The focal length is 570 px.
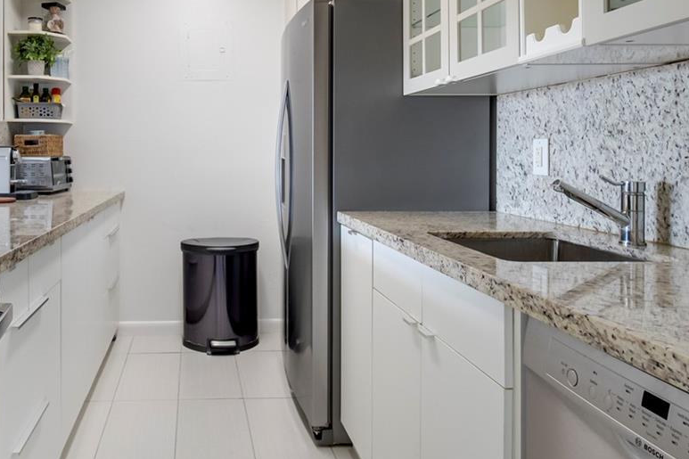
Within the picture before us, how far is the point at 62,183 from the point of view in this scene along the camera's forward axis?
3.01 m

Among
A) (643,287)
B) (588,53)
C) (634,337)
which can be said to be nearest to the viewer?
(634,337)

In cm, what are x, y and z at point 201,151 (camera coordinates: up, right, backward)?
(52, -94, -361)

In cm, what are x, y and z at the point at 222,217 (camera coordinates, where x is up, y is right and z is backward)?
(8, -82, -370)

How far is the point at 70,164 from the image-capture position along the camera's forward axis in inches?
129

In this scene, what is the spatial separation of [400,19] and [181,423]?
6.24 ft

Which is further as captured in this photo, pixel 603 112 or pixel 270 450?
pixel 270 450

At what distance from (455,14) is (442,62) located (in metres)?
0.16

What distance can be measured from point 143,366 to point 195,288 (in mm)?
519

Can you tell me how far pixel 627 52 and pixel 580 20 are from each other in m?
0.16

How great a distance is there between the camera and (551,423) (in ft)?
3.62

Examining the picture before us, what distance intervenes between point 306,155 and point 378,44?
52cm

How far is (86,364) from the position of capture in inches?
92.0

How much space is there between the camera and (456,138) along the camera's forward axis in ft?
7.84

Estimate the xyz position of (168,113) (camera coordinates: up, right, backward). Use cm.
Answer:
(76, -116, -352)

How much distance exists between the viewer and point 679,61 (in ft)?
5.15

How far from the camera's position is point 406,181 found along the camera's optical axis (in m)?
2.34

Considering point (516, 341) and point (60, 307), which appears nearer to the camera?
point (516, 341)

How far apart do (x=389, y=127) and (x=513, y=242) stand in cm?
67

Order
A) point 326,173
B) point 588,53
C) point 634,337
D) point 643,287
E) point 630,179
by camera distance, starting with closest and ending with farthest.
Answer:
point 634,337, point 643,287, point 588,53, point 630,179, point 326,173

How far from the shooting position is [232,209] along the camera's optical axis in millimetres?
3707

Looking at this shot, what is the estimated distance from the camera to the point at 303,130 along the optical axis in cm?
232

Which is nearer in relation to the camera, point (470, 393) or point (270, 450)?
point (470, 393)
